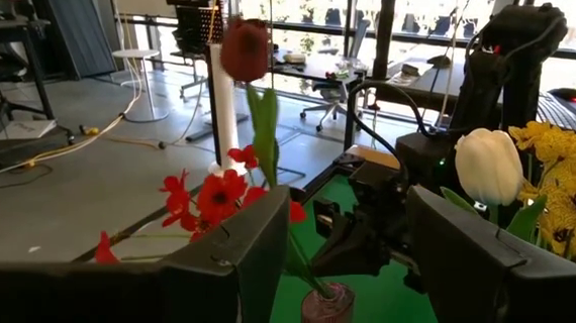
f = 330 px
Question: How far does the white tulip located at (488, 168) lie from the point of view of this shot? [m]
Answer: 0.188 meters

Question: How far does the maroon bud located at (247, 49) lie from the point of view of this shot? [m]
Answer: 0.226 meters

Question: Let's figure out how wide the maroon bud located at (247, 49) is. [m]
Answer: 0.034 meters

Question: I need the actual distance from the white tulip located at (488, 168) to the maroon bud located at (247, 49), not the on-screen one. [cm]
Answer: 17.1 centimeters

